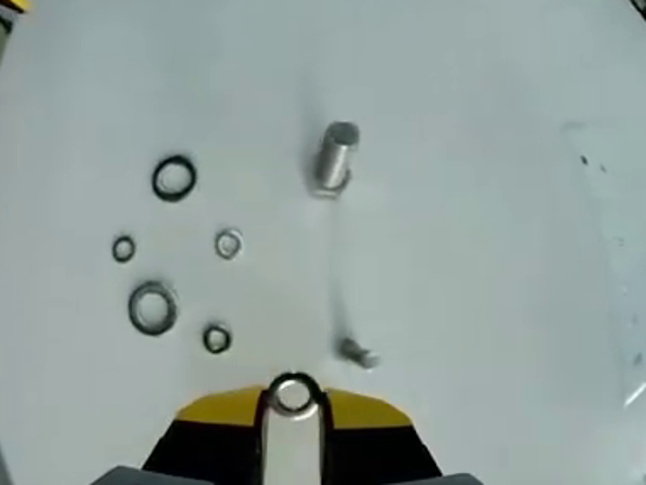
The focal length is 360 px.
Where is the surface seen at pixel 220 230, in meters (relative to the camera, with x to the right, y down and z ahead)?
(-0.066, -0.008, 0.227)

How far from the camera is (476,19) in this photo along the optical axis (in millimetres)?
309

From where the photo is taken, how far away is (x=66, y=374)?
19.1 centimetres

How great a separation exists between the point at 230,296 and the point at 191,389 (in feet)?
0.217

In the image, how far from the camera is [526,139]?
0.280 m

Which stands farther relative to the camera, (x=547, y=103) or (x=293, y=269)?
(x=547, y=103)

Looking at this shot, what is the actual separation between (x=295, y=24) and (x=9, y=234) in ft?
0.980

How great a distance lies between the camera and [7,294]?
193 millimetres

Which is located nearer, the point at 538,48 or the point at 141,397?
the point at 141,397

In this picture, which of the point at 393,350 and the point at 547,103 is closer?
the point at 393,350

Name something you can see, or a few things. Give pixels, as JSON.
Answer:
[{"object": "washer", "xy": [276, 399]}, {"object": "small bolt", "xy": [355, 355]}]

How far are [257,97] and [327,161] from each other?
0.095 meters

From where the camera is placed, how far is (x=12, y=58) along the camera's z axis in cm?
23.2

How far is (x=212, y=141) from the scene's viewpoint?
0.239 m

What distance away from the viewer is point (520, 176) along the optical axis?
0.270 meters

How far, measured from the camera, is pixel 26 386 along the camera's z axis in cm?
18.2

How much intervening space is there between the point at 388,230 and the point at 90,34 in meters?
0.323

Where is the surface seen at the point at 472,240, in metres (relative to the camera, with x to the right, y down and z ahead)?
(0.111, -0.001, 0.250)
